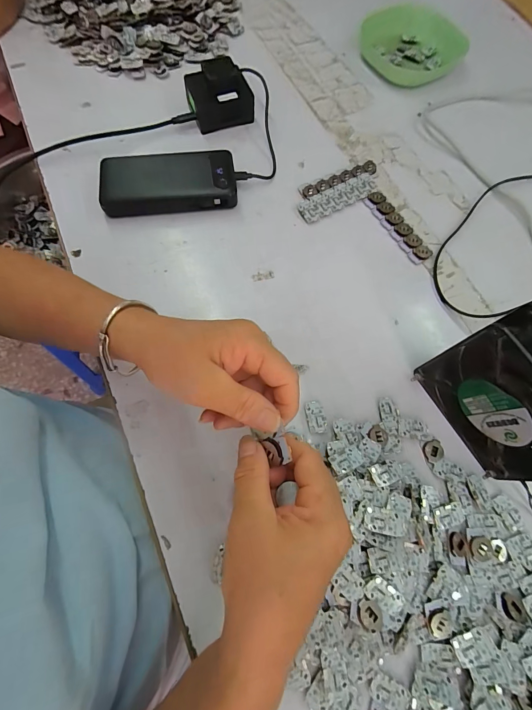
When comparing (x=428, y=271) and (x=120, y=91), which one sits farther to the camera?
(x=120, y=91)

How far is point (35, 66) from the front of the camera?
460 mm

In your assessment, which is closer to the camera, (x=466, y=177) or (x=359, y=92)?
(x=466, y=177)

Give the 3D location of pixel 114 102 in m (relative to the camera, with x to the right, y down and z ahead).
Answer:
(-0.207, -0.344, 0.434)

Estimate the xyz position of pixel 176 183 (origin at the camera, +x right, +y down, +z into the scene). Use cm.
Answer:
(-10.4, -19.8, 37.0)

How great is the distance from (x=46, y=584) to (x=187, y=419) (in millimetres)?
149

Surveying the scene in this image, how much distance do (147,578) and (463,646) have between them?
25.1cm

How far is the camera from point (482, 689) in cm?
24.0

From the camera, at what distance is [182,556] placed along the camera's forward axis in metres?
0.27

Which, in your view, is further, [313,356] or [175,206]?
[175,206]

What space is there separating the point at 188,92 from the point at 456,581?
608 millimetres

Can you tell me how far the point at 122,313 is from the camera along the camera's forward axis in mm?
222

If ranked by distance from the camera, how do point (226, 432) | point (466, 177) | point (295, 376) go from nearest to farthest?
point (295, 376) → point (226, 432) → point (466, 177)

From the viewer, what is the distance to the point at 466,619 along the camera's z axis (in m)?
0.26

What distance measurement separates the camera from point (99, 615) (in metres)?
0.22

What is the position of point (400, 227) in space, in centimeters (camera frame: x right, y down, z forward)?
(16.2, -15.3, 39.2)

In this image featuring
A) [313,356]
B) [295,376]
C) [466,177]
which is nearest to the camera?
[295,376]

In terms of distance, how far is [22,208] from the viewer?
2.277 feet

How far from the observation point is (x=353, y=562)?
0.25 m

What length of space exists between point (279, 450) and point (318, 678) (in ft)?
0.61

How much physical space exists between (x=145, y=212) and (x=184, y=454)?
28.1cm

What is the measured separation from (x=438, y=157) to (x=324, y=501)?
0.48 meters

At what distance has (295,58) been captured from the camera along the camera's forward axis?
0.50 m
